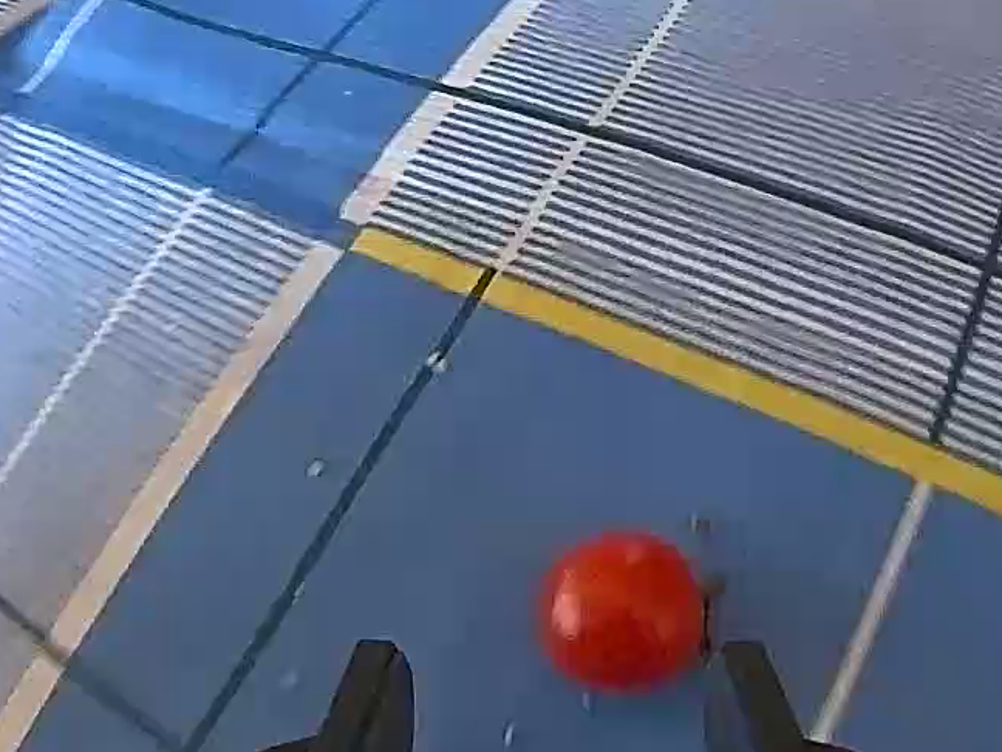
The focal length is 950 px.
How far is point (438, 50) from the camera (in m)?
0.232
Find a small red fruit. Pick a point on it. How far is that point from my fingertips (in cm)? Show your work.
Where the fingertips would meet: at (565, 674), depth ≈ 12.9 cm
Small red fruit: at (623, 605), depth ≈ 14.3 cm
Forward = object depth − fingertip depth = 14.3 − 12.9 = 1.4 cm
Right of the fingertips ≈ 0.9 cm
Down from the fingertips ≈ -0.7 cm
Total distance = √(forward² + right² + down²) = √(1.4² + 0.9² + (-0.7)²) = 1.8 cm
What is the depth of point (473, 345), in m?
0.190
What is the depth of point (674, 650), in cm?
14.4
